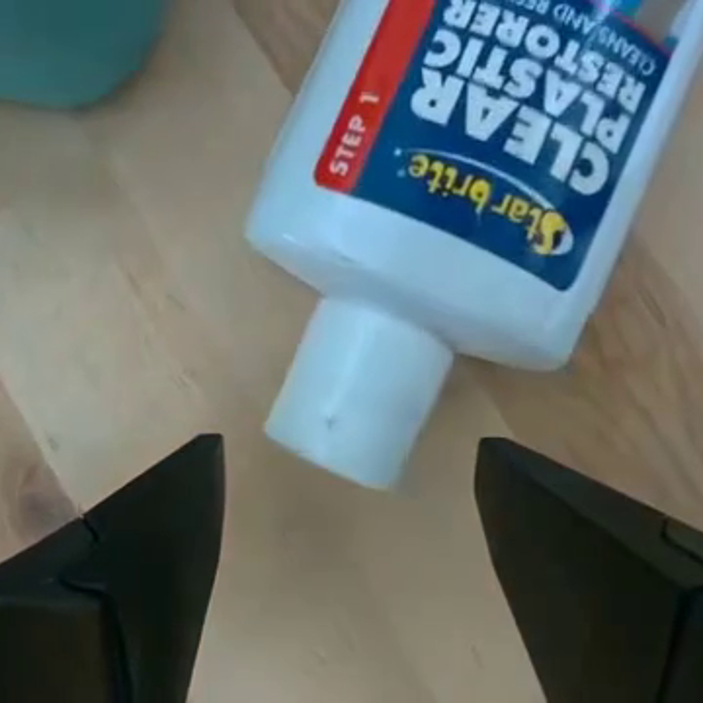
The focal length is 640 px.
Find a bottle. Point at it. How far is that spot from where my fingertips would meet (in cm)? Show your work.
Where the fingertips would meet: pixel (359, 468), depth ≈ 11.0 cm
Bottle: pixel (481, 120), depth ≈ 10.2 cm
Forward = object depth − fingertip depth = 10.2 − 11.0 = -0.8 cm
Right of the fingertips ≈ 1.9 cm
Down from the fingertips ≈ -5.8 cm
Straight-line distance = √(forward² + right² + down²) = √((-0.8)² + 1.9² + (-5.8)²) = 6.2 cm
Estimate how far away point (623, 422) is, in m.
0.132
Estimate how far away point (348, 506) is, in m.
0.133
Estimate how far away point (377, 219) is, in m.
0.103
